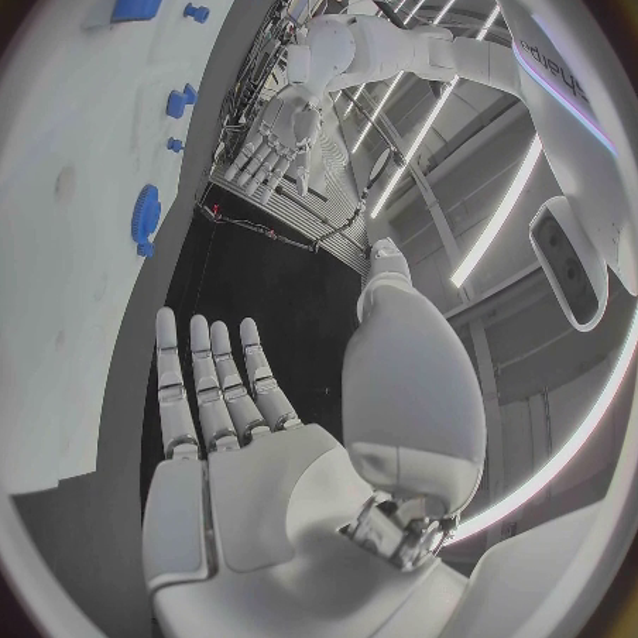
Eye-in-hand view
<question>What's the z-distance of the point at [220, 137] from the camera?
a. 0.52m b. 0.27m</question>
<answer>a.</answer>
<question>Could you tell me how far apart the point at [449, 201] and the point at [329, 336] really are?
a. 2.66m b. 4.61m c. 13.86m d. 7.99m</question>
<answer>a.</answer>
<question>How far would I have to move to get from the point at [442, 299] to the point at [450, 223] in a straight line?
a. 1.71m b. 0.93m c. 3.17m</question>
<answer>b.</answer>
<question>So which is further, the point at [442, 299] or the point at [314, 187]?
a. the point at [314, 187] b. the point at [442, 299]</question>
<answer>b.</answer>
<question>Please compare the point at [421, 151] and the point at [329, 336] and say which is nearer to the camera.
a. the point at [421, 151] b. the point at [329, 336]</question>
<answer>b.</answer>
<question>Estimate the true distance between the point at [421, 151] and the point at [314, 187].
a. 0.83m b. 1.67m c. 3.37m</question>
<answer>c.</answer>
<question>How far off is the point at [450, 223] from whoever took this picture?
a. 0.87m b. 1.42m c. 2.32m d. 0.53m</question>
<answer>c.</answer>
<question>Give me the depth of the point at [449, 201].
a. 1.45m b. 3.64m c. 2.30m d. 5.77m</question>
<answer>c.</answer>
